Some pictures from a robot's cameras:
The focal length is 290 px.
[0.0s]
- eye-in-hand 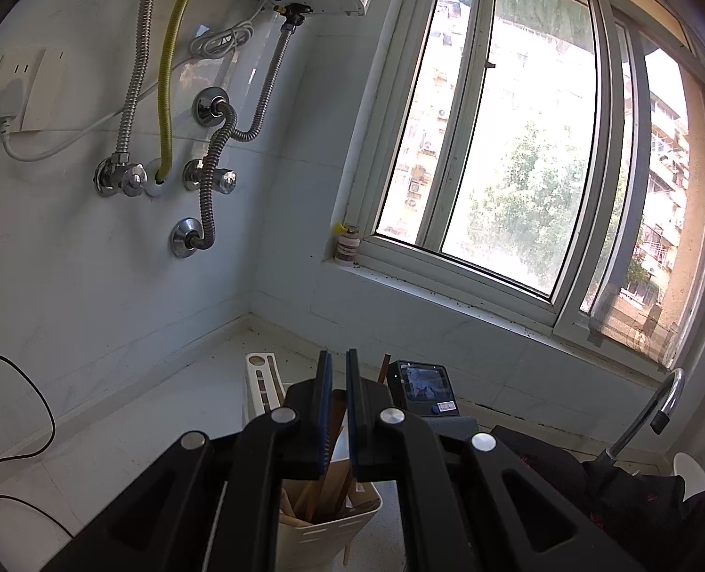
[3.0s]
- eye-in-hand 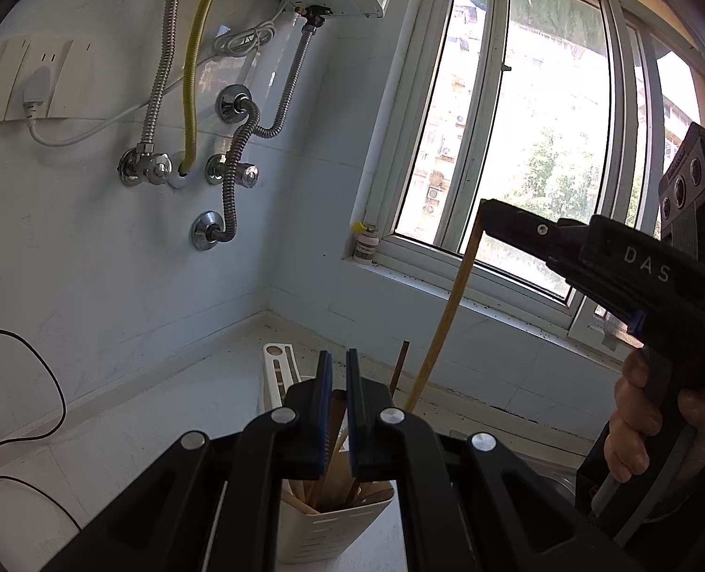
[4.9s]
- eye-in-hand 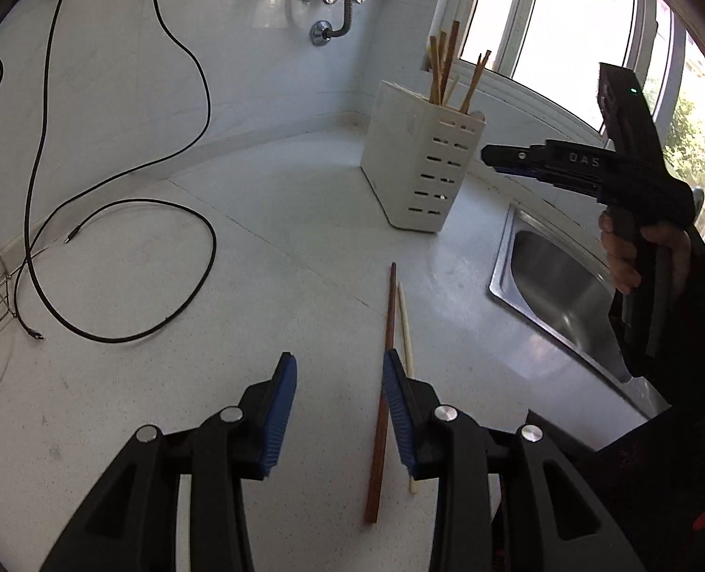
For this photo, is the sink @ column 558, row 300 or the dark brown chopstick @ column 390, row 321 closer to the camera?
Comparing the sink @ column 558, row 300 and the dark brown chopstick @ column 390, row 321, the smaller distance from the camera belongs to the dark brown chopstick.
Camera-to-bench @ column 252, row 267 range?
The z-distance from the camera to the bench @ column 252, row 267 is 27.4 centimetres.
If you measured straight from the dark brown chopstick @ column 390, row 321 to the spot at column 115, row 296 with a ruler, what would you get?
The distance of the dark brown chopstick @ column 390, row 321 from the spot at column 115, row 296 is about 26.9 centimetres.
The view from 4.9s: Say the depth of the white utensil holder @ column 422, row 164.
The image puts the white utensil holder @ column 422, row 164 at a depth of 30.4 centimetres.
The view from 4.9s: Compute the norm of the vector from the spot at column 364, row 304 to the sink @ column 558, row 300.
Measured in 3D, the distance from the spot at column 364, row 304 to the sink @ column 558, row 300 is 56.7 centimetres.
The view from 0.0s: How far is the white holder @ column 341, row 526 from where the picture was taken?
The white holder @ column 341, row 526 is at a depth of 16.3 centimetres.
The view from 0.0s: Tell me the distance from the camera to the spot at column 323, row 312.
The spot at column 323, row 312 appears at a camera distance of 60.5 centimetres.
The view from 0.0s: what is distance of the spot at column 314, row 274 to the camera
The depth at the spot at column 314, row 274 is 59.0 centimetres.
